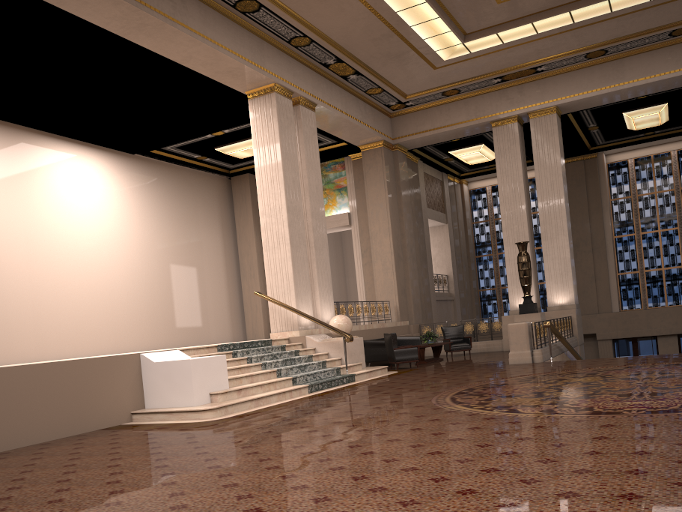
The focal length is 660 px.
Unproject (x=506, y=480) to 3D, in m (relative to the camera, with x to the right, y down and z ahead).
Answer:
(1.00, 1.36, 3.88)

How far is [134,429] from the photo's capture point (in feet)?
27.2

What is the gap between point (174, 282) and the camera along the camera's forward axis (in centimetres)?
1911

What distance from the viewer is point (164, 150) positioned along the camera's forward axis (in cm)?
1889

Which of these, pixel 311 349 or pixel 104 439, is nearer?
pixel 104 439

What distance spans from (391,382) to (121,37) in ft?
24.7

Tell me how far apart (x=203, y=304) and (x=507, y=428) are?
15449mm

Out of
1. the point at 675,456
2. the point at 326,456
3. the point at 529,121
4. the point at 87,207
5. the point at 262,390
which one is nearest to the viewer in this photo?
the point at 675,456

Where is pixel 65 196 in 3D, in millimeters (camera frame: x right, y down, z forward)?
(-6653, -1429, 16140)

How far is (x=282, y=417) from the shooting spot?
806cm

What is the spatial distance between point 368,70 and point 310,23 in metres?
2.95

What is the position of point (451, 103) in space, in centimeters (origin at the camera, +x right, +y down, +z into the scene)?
(311, -428, 1930)

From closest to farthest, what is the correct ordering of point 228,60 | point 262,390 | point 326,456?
point 326,456, point 262,390, point 228,60

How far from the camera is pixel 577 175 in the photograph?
2420cm

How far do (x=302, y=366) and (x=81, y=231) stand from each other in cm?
765

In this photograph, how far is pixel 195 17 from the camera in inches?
479

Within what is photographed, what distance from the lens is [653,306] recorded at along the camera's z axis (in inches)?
919

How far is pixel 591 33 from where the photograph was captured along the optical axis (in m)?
16.1

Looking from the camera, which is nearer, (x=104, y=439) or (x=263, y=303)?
(x=104, y=439)

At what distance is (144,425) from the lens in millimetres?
8616

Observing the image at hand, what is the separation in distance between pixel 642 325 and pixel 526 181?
7757 mm

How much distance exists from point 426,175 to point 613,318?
8199 mm

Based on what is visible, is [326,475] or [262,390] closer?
[326,475]
